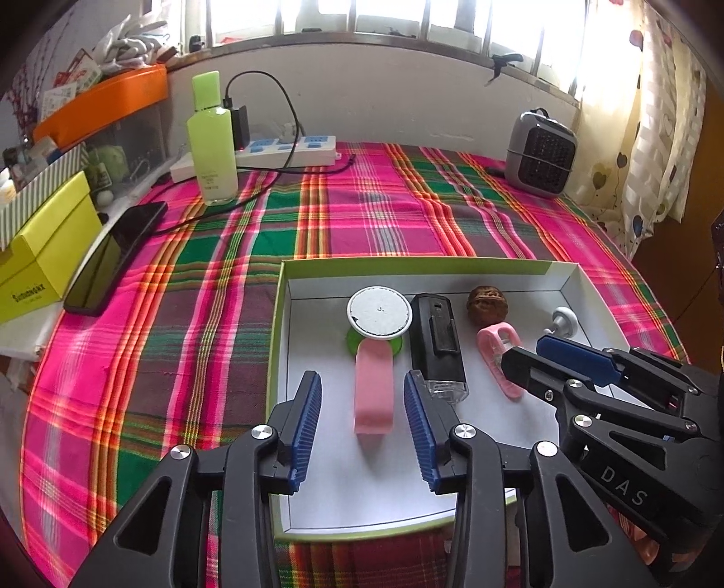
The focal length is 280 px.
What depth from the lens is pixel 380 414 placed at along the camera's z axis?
0.396 feet

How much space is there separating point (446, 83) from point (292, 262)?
534 mm

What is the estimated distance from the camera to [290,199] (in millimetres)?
274

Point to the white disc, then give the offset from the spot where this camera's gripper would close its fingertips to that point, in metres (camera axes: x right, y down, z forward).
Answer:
(379, 312), offset (0.010, -0.032, 0.014)

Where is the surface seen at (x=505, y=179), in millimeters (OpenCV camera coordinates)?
(240, -215, 388)

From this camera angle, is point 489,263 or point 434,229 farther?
point 434,229

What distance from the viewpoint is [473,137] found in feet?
1.639

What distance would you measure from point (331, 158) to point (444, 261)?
25.7 cm

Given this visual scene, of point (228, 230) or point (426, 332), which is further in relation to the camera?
point (228, 230)

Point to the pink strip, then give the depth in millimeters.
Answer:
(374,394), 125 millimeters

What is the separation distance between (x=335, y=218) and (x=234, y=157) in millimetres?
143

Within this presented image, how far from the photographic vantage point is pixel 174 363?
15.0 centimetres

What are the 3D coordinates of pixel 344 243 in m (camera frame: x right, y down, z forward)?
(-0.015, -0.055, 0.232)

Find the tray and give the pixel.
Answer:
(280, 317)

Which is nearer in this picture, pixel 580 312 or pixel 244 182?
pixel 580 312

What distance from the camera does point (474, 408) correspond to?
145 millimetres

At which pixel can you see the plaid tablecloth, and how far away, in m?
[362,212], 0.267 m

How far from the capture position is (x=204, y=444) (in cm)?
12.1

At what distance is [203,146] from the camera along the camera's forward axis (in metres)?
0.219

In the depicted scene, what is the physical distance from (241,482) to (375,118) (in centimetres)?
59.2

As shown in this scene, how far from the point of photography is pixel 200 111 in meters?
0.193
